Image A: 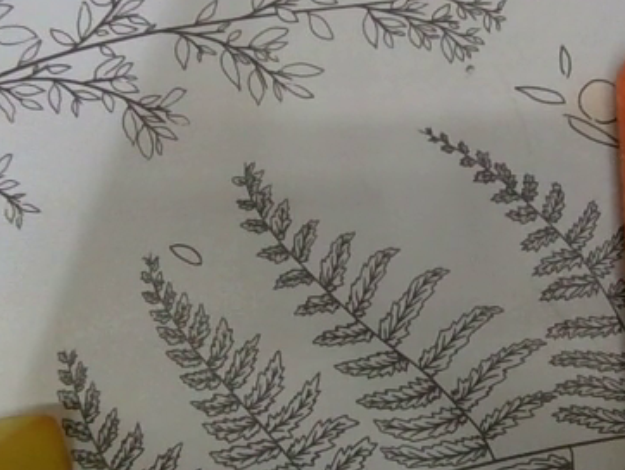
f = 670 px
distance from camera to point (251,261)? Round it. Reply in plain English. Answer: The depth is 10 centimeters.
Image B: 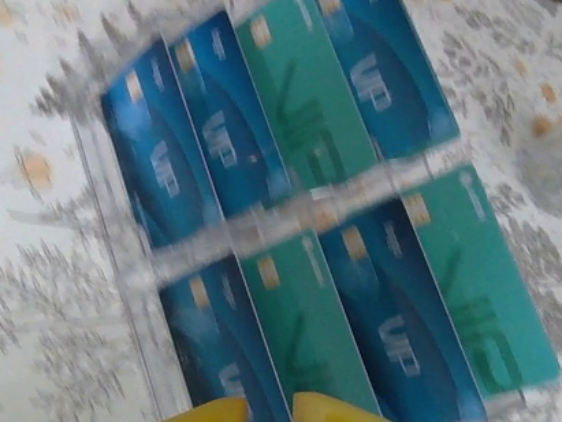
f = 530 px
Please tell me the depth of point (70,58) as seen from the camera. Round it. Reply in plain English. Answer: Estimated at 26 centimeters.
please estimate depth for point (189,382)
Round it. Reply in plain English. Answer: 23 centimeters or so.
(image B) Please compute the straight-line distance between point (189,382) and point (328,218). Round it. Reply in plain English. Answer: About 9 centimeters, straight-line.
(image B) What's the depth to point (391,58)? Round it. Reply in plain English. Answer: It's roughly 22 centimeters from the lens.
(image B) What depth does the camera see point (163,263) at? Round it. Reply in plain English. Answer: About 23 centimeters from the camera.
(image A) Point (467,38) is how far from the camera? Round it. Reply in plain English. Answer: Maybe 10 centimeters.
